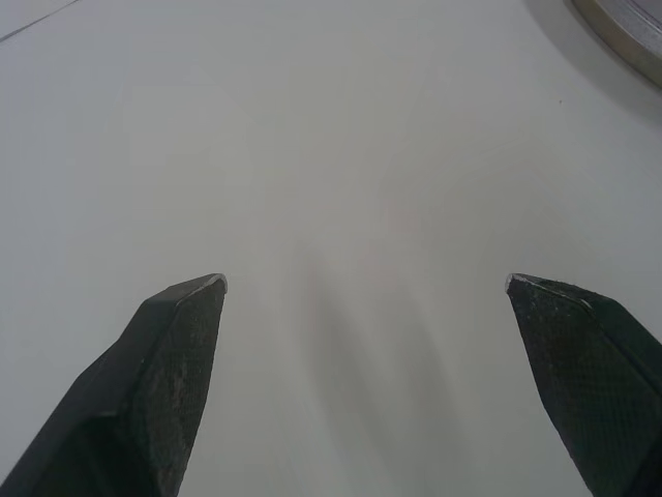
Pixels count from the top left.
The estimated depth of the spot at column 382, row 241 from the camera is 16.4 centimetres.
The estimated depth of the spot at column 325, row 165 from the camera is 18.0 centimetres.
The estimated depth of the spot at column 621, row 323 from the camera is 6.7 centimetres.
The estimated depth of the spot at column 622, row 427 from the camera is 6.3 centimetres.
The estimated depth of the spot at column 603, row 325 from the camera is 6.6 centimetres.
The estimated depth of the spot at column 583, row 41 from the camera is 17.1 centimetres.
